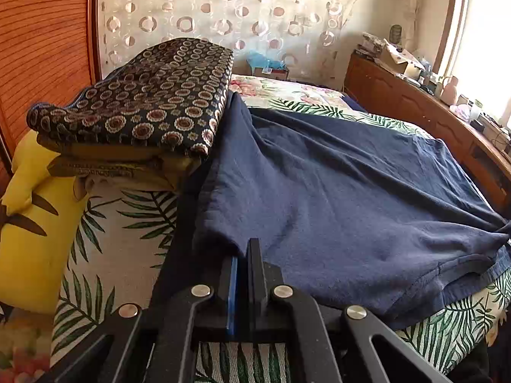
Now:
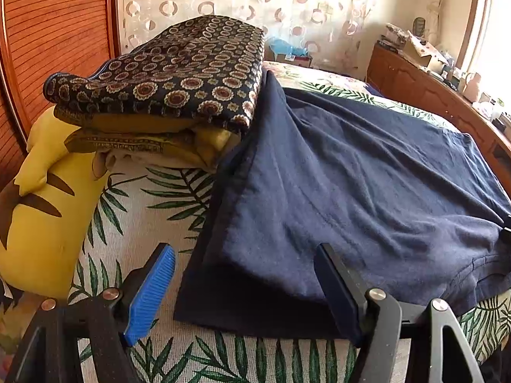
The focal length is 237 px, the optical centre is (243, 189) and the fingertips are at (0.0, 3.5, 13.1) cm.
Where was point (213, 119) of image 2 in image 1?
[176, 148]
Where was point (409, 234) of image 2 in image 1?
[369, 243]
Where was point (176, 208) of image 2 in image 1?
[148, 228]
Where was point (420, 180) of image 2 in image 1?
[384, 190]
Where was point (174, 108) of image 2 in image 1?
[141, 139]
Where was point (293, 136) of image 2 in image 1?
[255, 156]
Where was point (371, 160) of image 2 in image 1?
[333, 174]
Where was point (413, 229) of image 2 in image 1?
[373, 238]
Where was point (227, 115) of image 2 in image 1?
[187, 144]
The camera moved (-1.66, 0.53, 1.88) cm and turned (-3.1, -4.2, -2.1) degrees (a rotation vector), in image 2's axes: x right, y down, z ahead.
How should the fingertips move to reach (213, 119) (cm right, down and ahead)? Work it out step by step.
Same point in image 1: (176, 148)
Lens distortion: too large to triangulate
Depth by eye ≈ 15.2 cm
Right of the camera ≈ -2.0 cm
Down from the camera ≈ -4.7 cm
Offset = (right, down, depth) - fingertips = (-2.0, -4.7, 15.2) - (0.0, 3.5, 13.1) = (-2.0, -8.2, 2.1) cm
Would the fingertips close on that exact spot? no
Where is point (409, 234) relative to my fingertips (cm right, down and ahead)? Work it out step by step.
Same point in image 1: (369, 243)
Lens distortion: too large to triangulate
Depth by eye ≈ 15.5 cm
Right of the camera ≈ 13.5 cm
Down from the camera ≈ 3.7 cm
Offset = (right, down, depth) - fingertips = (13.5, 3.7, 15.5) - (0.0, 3.5, 13.1) = (13.5, 0.2, 2.4) cm
Would the fingertips close on that exact spot? no
